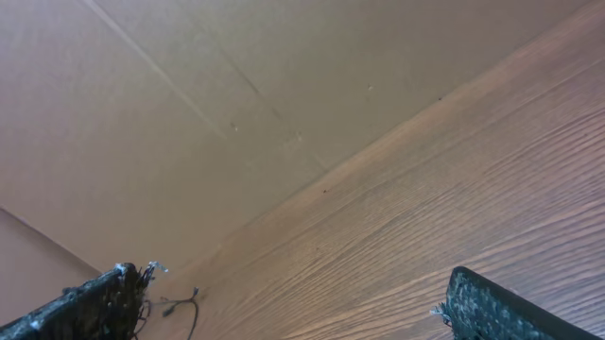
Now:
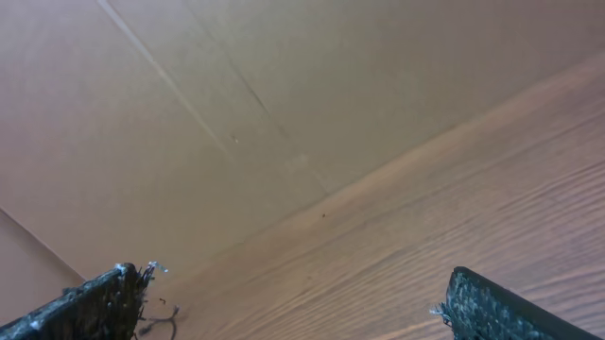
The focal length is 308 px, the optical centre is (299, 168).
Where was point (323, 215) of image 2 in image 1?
[325, 191]
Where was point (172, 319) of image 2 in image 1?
[193, 299]
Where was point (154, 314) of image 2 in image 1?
[175, 296]
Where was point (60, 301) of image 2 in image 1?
on the gripper
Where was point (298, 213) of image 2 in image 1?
[300, 192]
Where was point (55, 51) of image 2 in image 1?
[47, 55]
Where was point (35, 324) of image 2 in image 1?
on the gripper
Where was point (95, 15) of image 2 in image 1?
[85, 16]
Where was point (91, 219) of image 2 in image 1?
[101, 215]
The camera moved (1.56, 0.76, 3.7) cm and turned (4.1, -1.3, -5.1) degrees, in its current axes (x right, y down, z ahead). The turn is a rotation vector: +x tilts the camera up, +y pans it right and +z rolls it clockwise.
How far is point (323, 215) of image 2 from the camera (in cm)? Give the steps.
In image 1: (325, 191)
Lens distortion: small
With the camera's turn undone = (325, 191) rotated by (-4.1, 1.3, 5.1) degrees = (329, 216)
Parallax in x = 329 − 323 = 6 px, too small to triangulate
Depth ≈ 65.0 cm
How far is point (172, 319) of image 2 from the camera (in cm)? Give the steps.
In image 1: (193, 299)
Lens distortion: small
With the camera's turn undone = (193, 299) rotated by (-4.1, 1.3, 5.1) degrees = (185, 315)
Parallax in x = 185 − 172 = 13 px
Pixels from centre = 185 − 299 = -114 px
Depth = (focal length × move right − pixels from centre × move ahead) / parallax = (308 × 1.56 − (-114) × 3.7) / 13 = (480.48 − (-421.8)) / 13 = 902.28 / 13 = 69.4 cm
